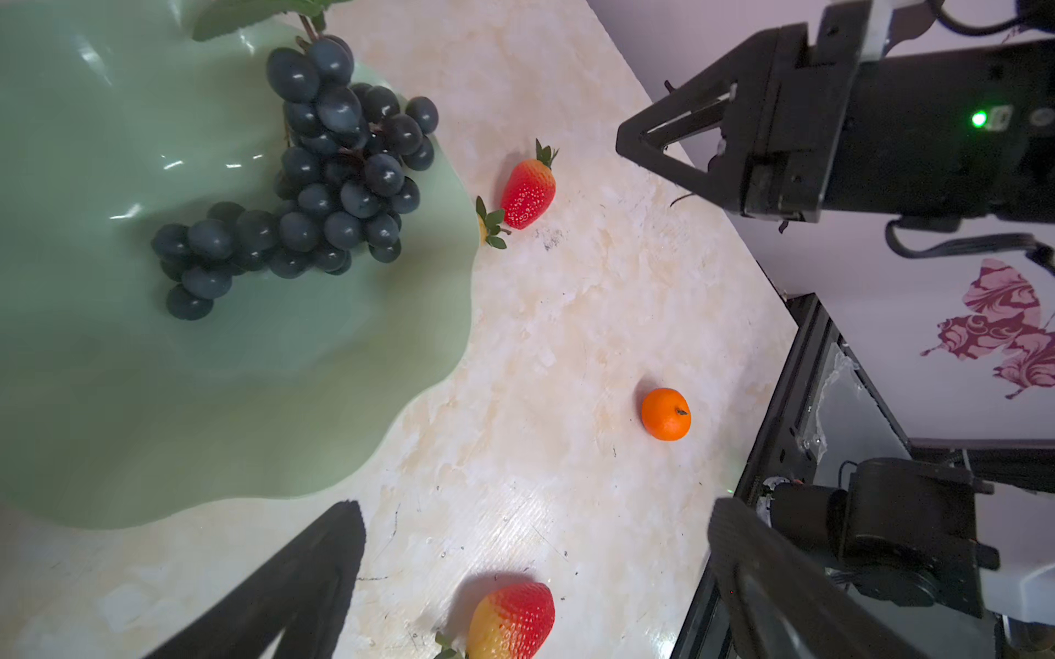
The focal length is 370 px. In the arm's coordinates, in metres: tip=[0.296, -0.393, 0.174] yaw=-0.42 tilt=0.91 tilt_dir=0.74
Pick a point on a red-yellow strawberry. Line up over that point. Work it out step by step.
Red-yellow strawberry: pixel (529, 193)
Spot straight below the gripper: (409, 484)
Error right in the picture ~ 0.067 m
Error up in the picture ~ 0.202 m
Picture right, in the arm's axes = (cos(yaw), sin(yaw)) = (cos(-0.42), sin(-0.42)) = (0.913, -0.408)
Picture up, in the arm's axes = (-sin(yaw), cos(yaw)) = (0.408, 0.913)
Move = error right * picture right + error up * picture up = 0.067 * (0.913, -0.408) + 0.202 * (0.408, 0.913) = (0.144, 0.157) m
New position = tip + move = (0.296, -0.393) + (0.144, 0.157) = (0.440, -0.236) m
Length of the move = sqrt(0.144**2 + 0.157**2) = 0.213 m
Already lined up (within 0.02 m)? 0.213 >= 0.02, so no
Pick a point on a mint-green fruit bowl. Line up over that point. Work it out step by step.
Mint-green fruit bowl: pixel (159, 415)
Spot straight below the gripper: (409, 484)
Error right in the picture ~ -0.118 m
Error up in the picture ~ 0.033 m
Picture right, in the arm's axes = (cos(yaw), sin(yaw)) = (cos(-0.42), sin(-0.42)) = (0.913, -0.408)
Picture up, in the arm's axes = (-sin(yaw), cos(yaw)) = (0.408, 0.913)
Move = error right * picture right + error up * picture up = -0.118 * (0.913, -0.408) + 0.033 * (0.408, 0.913) = (-0.094, 0.078) m
New position = tip + move = (0.296, -0.393) + (-0.094, 0.078) = (0.202, -0.315) m
Length of the move = sqrt((-0.094)**2 + 0.078**2) = 0.122 m
Already lined up (within 0.02 m)? 0.122 >= 0.02, so no
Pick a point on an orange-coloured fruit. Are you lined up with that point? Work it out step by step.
Orange-coloured fruit: pixel (665, 408)
Spot straight below the gripper: (409, 484)
Error right in the picture ~ 0.201 m
Error up in the picture ~ 0.051 m
Picture right, in the arm's axes = (cos(yaw), sin(yaw)) = (cos(-0.42), sin(-0.42)) = (0.913, -0.408)
Picture up, in the arm's axes = (-sin(yaw), cos(yaw)) = (0.408, 0.913)
Move = error right * picture right + error up * picture up = 0.201 * (0.913, -0.408) + 0.051 * (0.408, 0.913) = (0.204, -0.035) m
New position = tip + move = (0.296, -0.393) + (0.204, -0.035) = (0.500, -0.428) m
Length of the move = sqrt(0.204**2 + (-0.035)**2) = 0.207 m
Lined up (within 0.02 m)? 0.207 >= 0.02, so no
